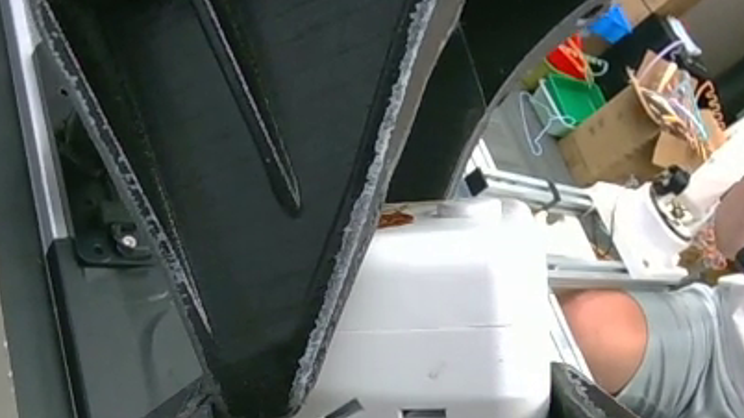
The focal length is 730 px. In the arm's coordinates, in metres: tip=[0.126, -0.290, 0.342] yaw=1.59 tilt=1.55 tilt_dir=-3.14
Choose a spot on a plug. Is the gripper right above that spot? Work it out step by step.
Plug: at (408, 396)
Where the gripper would land: (393, 378)
Offset right in the image: about -0.013 m, after correcting for the viewing angle (in raw pixels, the point is right of the landing spot)
Offset up in the image: about -0.019 m
Image right, in the arm's axes = (cos(yaw), sin(yaw)) = (cos(1.59), sin(1.59)) = (-0.019, 1.000)
Image up, in the arm's axes = (-sin(yaw), cos(yaw)) = (-1.000, -0.019)
Move = offset right * image right + offset up * image up = -0.013 * (-0.019, 1.000) + (-0.019) * (-1.000, -0.019) = (0.019, -0.013) m
Target = tip + move = (0.126, -0.290) + (0.019, -0.013) = (0.145, -0.303) m
Length of the move = sqrt(0.019^2 + (-0.013)^2) = 0.023 m
Lined up (within 0.02 m)? 0.023 >= 0.02, so no
